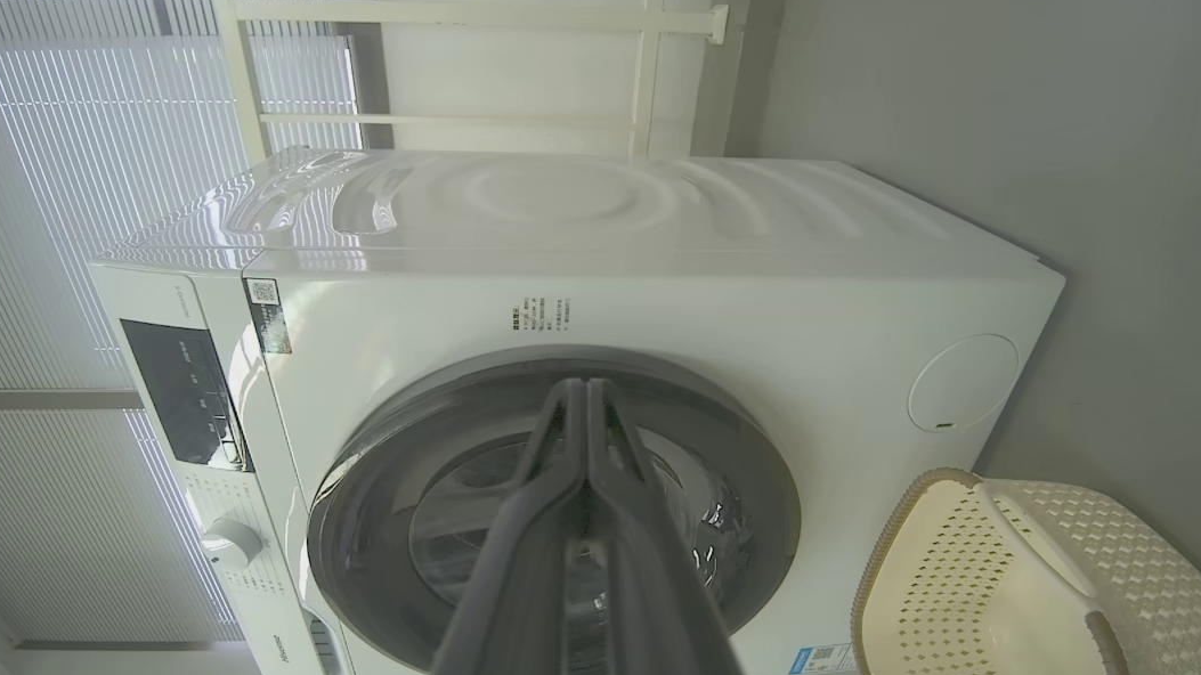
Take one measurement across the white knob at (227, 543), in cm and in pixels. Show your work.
Actual size ≈ 5.3 cm
Edge pixels: (204, 532), (253, 556)
Size in pixels = √((253 - 204)² + (556 - 532)²) = 55 px
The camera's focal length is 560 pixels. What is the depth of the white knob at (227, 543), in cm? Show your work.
Distance from the camera = focal length × actual size / size in pixels = 560 × 5.3 / 55 = 54.0 cm
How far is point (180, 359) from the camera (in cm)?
46.4
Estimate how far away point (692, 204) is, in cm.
65.3
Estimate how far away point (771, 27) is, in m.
1.08
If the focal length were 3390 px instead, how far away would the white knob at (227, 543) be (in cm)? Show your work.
Distance from the camera = focal length × actual size / size in pixels = 3390 × 5.3 / 55 = 326.7 cm
